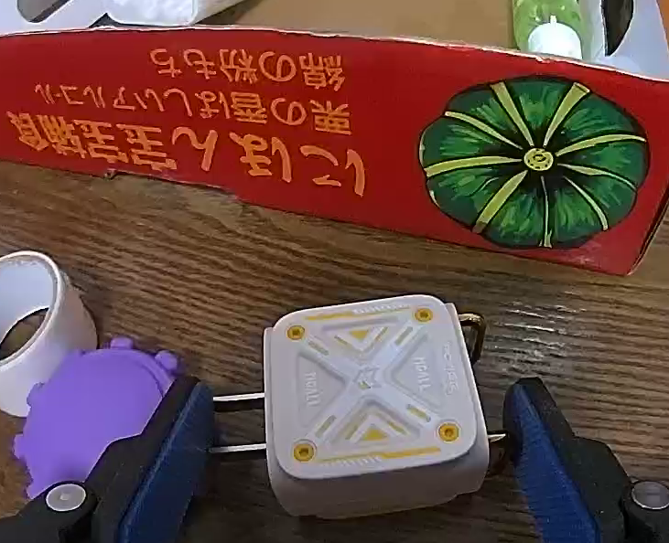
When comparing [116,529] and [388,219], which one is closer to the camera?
[116,529]

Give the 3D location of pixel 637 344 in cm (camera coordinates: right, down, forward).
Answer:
(8.4, 2.1, 14.0)

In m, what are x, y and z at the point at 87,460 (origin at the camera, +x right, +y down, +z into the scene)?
(-0.058, 0.045, 0.118)

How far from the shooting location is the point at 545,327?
0.483 feet

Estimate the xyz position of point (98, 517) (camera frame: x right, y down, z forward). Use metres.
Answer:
(-0.035, 0.037, 0.072)

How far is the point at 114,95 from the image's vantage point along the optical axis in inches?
6.43

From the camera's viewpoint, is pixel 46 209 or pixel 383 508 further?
pixel 46 209

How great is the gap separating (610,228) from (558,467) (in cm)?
8.0

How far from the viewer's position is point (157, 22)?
26.2cm

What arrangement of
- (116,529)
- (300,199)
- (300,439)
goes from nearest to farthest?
(116,529) → (300,439) → (300,199)

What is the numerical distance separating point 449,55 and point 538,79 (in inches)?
0.81

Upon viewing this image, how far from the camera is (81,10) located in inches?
11.38

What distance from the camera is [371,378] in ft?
0.37

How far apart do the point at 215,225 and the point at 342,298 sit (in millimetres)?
54

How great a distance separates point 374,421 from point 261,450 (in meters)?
0.04

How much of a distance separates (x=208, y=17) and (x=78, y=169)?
124 millimetres

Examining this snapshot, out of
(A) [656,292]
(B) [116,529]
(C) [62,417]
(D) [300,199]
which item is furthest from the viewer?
(D) [300,199]

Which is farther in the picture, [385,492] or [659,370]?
[659,370]

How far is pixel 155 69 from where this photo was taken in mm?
149

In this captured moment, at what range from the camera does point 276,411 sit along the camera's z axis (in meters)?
0.11

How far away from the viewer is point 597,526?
68 millimetres

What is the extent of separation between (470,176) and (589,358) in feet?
0.19

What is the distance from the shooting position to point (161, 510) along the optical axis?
85 mm
